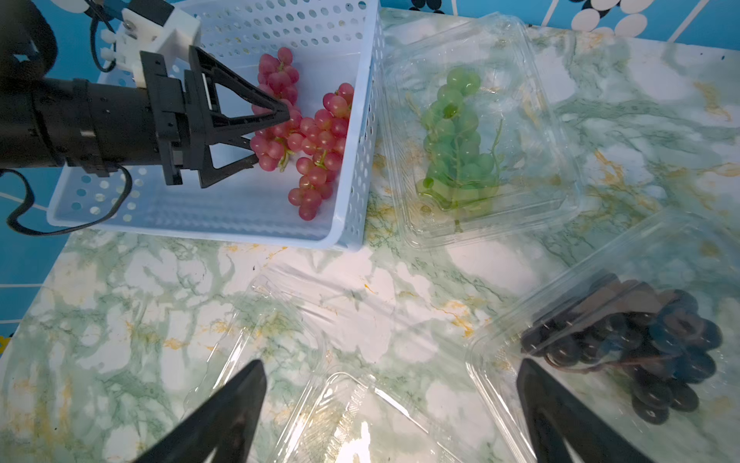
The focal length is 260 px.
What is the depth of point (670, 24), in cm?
25.5
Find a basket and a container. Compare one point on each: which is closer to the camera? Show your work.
Basket: pixel (330, 31), depth ≈ 30.1 cm
Container: pixel (484, 171), depth ≈ 23.1 cm
Depths: 23.1 < 30.1
Closer to the camera: container
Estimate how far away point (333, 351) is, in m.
0.25
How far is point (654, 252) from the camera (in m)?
0.21
